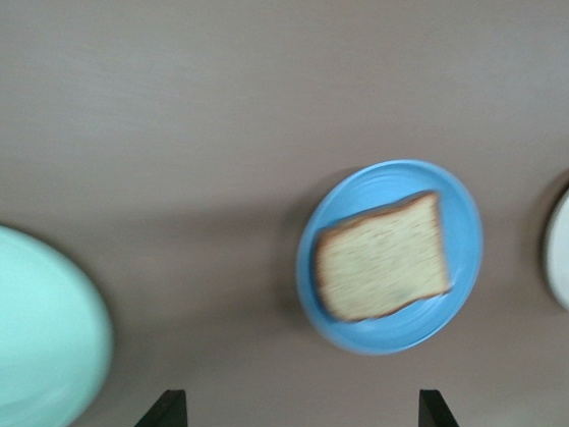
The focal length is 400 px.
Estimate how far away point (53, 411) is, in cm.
33.3
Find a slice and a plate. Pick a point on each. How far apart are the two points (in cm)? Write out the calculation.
Slice: pixel (381, 260), depth ≈ 38.8 cm
Plate: pixel (381, 183), depth ≈ 38.6 cm
Gap in the image plane ≈ 7.5 cm
Depth gap = 38.8 − 38.6 = 0.2 cm
Distance = √(gap in the image plane² + depth gap²) = √(7.5² + 0.2²) = 7.5 cm
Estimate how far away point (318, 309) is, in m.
0.392
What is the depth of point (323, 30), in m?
0.341
